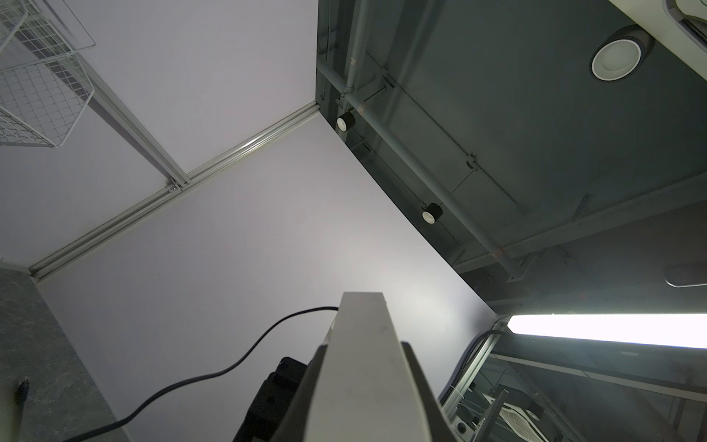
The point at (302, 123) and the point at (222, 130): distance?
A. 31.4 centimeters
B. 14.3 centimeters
A

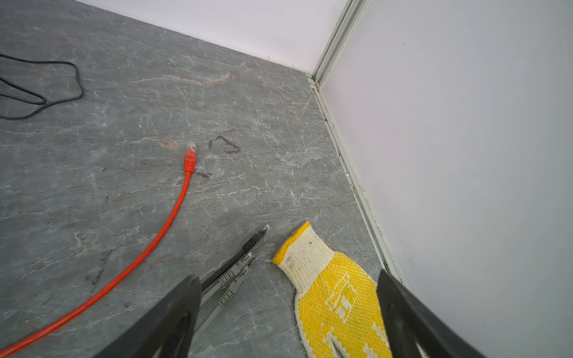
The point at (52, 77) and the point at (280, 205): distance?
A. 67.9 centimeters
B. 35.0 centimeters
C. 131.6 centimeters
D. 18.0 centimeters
B

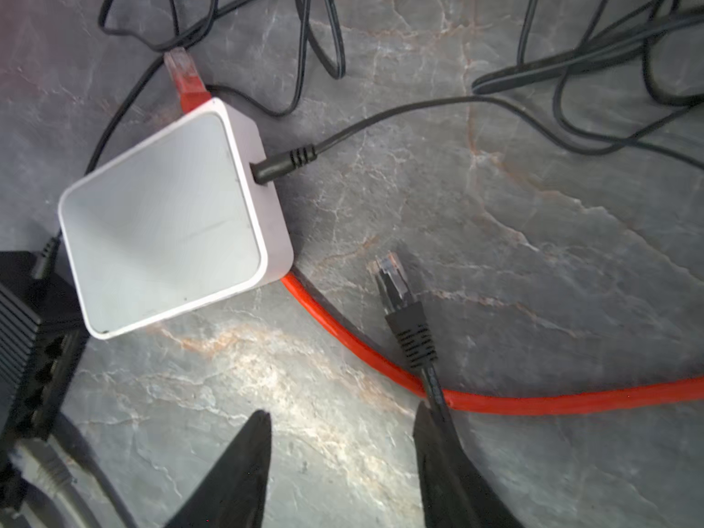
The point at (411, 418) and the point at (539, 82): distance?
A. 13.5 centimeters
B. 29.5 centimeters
A

